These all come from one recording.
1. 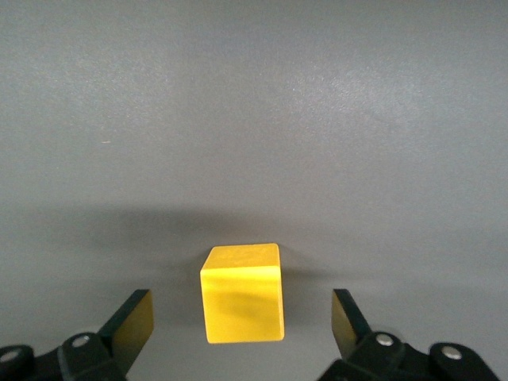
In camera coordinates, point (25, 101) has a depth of 228 millimeters.
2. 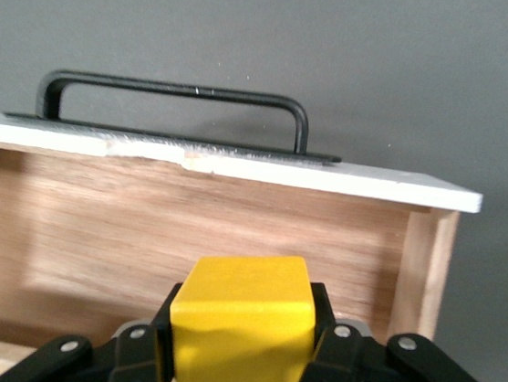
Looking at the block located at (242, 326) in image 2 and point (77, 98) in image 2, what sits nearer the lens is the block located at (242, 326) in image 2.
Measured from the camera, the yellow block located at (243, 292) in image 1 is 185 millimeters away.
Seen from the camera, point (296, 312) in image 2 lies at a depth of 116 millimeters.
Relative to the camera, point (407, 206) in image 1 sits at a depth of 227 millimeters.
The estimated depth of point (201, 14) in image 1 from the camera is 217 millimeters.
